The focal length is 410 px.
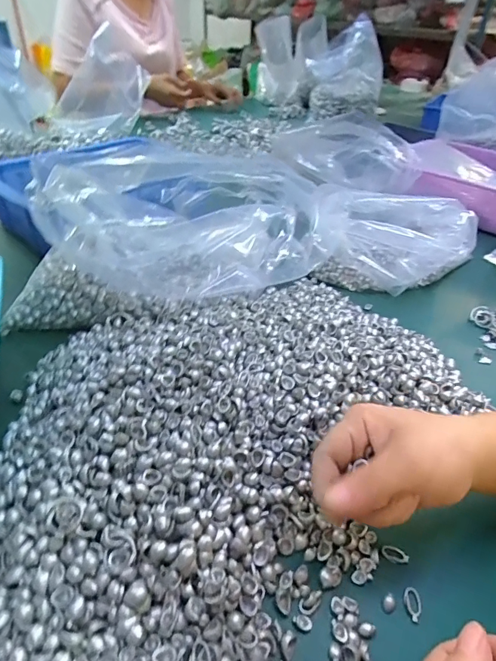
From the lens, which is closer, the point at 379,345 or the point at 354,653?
the point at 354,653

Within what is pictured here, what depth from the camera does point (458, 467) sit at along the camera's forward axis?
247 millimetres

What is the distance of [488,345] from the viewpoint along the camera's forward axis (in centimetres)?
45.9

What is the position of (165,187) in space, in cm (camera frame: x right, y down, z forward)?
(-12.0, -20.6, 59.8)

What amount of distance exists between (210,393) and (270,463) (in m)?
0.072

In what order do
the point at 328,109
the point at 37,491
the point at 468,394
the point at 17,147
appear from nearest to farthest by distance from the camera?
the point at 37,491
the point at 468,394
the point at 17,147
the point at 328,109

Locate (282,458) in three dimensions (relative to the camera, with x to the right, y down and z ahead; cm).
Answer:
(2.5, 9.5, 30.6)

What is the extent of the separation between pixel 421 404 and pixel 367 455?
132mm

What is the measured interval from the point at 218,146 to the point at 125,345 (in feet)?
2.393

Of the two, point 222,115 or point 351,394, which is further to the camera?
point 222,115

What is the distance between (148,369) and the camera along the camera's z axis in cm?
33.4

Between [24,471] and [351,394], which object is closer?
[24,471]

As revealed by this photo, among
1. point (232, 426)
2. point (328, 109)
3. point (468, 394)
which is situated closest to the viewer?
point (232, 426)

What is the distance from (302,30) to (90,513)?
1494mm

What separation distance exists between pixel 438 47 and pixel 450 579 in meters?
2.487

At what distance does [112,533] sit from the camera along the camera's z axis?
0.826 ft

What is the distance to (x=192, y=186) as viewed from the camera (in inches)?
22.13

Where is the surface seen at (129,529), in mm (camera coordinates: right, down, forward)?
(-73, 123, 255)

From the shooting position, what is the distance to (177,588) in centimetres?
24.2

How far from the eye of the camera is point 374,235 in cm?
49.5

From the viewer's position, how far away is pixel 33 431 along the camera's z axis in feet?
1.066

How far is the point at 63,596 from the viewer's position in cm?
23.4

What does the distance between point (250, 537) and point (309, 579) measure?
4.7cm
